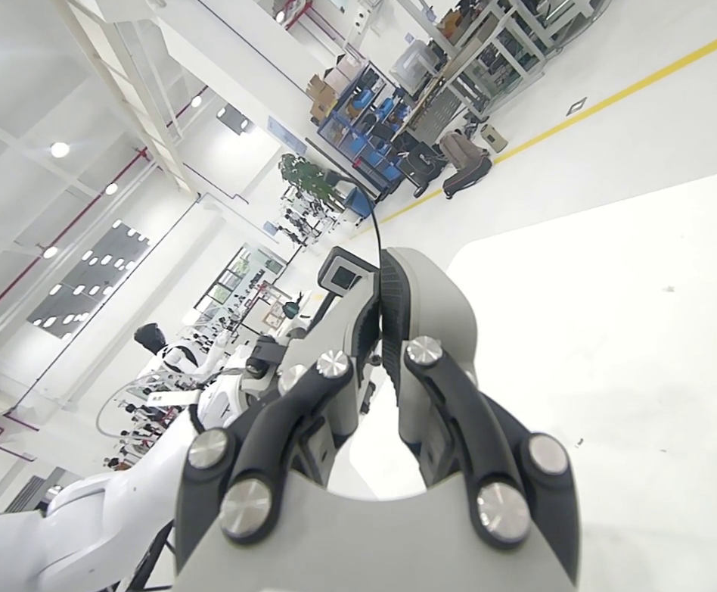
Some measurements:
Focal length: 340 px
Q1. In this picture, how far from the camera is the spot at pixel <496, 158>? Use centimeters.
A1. Approximately 267.6 centimeters.

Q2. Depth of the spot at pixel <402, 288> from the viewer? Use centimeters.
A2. Approximately 10.5 centimeters.

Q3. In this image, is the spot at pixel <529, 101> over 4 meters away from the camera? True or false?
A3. False.

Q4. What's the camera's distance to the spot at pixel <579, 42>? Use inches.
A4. Approximately 102.4 inches.

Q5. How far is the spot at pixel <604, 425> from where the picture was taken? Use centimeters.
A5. Approximately 36.0 centimeters.

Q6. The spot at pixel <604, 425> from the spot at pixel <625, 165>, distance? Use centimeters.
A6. Approximately 164.7 centimeters.

